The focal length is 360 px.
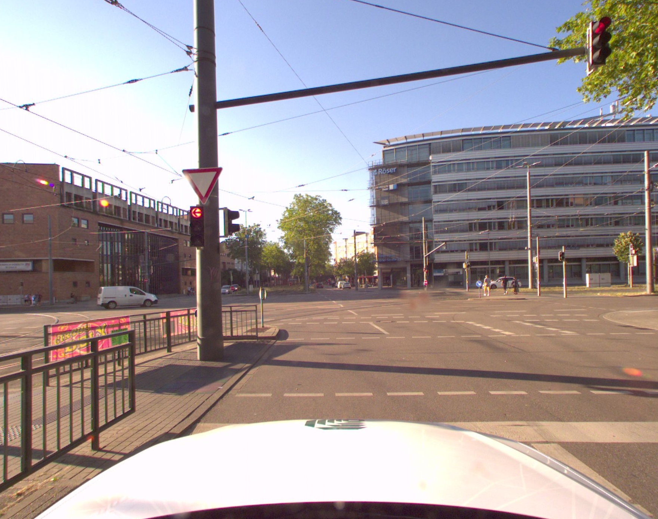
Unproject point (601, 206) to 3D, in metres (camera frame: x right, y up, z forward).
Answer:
(42.81, 8.11, 57.68)

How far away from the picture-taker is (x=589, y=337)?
933 cm

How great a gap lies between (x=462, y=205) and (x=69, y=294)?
62707 mm

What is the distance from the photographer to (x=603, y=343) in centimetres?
843

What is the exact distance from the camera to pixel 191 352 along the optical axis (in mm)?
8106

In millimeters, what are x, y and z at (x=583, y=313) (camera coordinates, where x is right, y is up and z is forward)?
(10963, -2330, 15525)

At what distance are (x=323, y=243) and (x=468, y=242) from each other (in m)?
29.8

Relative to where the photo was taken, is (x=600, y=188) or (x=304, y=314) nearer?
(x=304, y=314)

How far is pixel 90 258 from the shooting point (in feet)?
195

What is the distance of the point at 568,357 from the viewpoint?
7.01m

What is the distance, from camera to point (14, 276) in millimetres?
52416

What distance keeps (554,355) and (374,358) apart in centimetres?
365

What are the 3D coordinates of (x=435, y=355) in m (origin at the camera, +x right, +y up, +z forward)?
(2.19, -1.95, 7.38)

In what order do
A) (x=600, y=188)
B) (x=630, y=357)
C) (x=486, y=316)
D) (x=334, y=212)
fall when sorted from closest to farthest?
(x=630, y=357) → (x=486, y=316) → (x=600, y=188) → (x=334, y=212)

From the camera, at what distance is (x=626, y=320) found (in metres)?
13.0

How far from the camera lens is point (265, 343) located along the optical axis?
9382mm

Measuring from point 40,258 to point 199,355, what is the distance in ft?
196

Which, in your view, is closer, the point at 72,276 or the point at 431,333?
the point at 431,333

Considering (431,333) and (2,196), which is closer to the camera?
(431,333)

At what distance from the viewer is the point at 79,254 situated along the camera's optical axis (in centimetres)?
5742

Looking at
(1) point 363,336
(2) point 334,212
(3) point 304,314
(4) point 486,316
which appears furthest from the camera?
(2) point 334,212

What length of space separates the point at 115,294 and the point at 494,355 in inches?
1199

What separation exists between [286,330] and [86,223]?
61080mm
